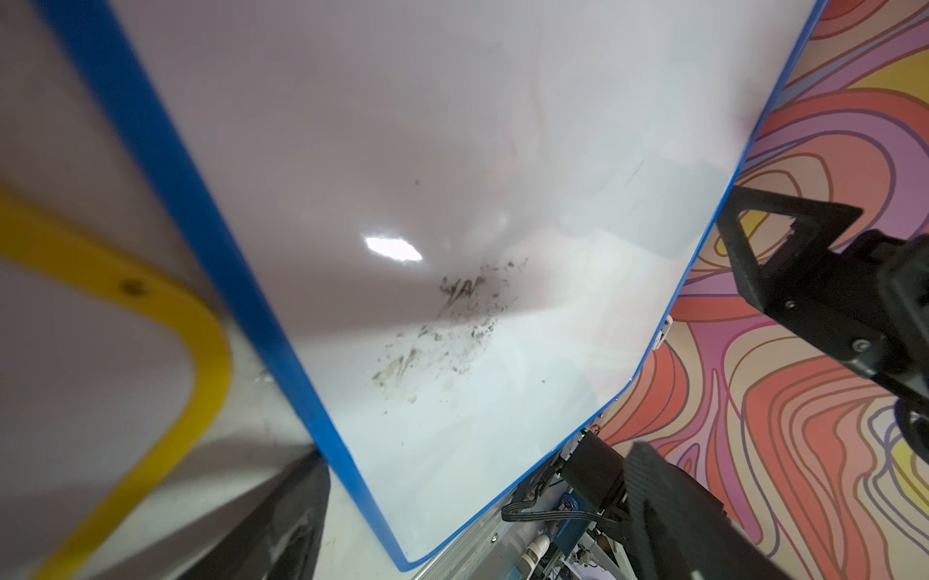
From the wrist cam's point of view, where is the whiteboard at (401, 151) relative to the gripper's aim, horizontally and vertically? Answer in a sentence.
You'd go 1.2 cm left and 8.1 cm up.
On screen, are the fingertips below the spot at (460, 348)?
Yes.
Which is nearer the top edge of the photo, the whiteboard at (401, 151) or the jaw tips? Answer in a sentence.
The whiteboard at (401, 151) is nearer the top of the photo than the jaw tips.
